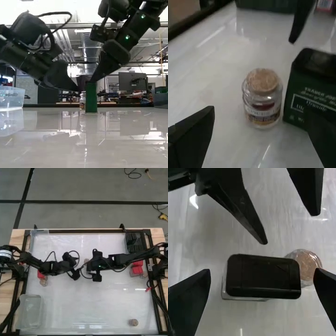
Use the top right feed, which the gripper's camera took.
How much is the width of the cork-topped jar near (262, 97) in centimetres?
About 3.8 cm.
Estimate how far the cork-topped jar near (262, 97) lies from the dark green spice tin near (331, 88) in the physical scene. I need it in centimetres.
About 5.4 cm.
